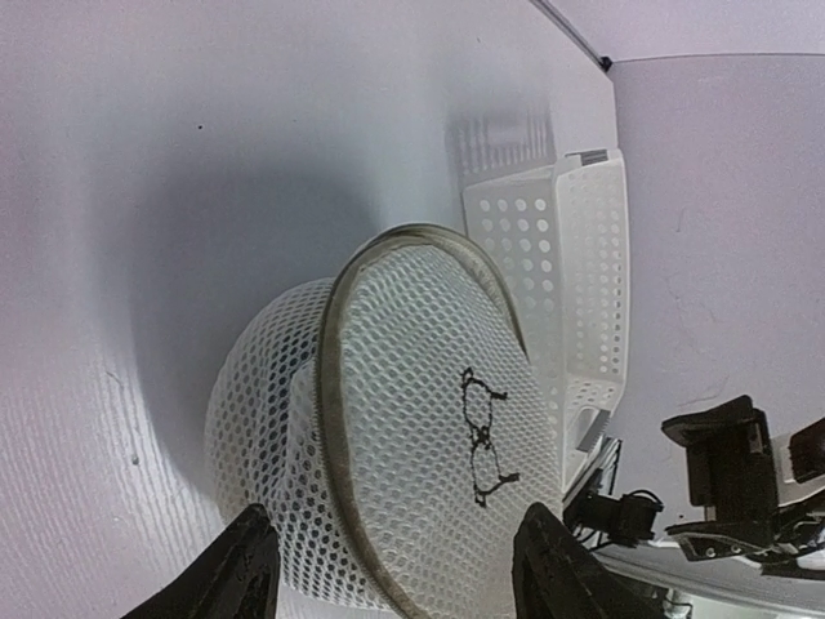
The lateral offset of the small black drawing near 477,396 from the gripper fingertips is 31 mm right.
The camera is separated from the small black drawing near 477,396 by 171 mm.
